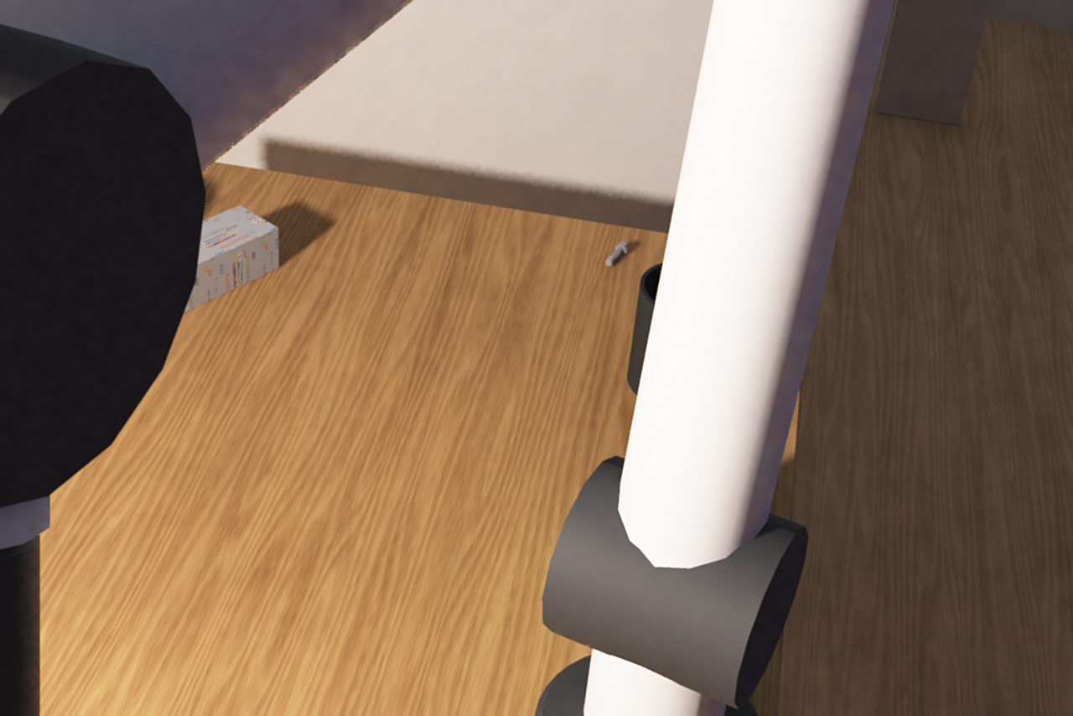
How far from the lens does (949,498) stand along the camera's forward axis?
220.3cm

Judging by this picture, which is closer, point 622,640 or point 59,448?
point 59,448

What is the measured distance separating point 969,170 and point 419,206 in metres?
1.681

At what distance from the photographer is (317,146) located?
1.782m

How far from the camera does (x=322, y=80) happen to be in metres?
1.739

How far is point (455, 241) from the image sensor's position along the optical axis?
1.435m

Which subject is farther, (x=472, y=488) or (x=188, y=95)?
(x=472, y=488)

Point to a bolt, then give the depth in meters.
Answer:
(619, 251), 1.429 meters

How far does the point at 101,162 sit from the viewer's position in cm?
36.2

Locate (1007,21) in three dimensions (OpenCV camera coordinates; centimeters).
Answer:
(93.3, -66.7, 345.4)

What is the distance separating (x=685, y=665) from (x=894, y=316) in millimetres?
1746

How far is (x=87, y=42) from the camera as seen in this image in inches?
14.91

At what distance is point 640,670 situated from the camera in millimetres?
895

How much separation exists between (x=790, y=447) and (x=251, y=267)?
17.25 inches

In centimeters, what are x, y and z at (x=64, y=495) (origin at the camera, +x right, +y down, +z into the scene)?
(-30.8, 9.0, 113.8)

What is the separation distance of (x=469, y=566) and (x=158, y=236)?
742mm

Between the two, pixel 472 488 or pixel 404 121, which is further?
pixel 404 121

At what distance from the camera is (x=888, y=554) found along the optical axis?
6.904 ft
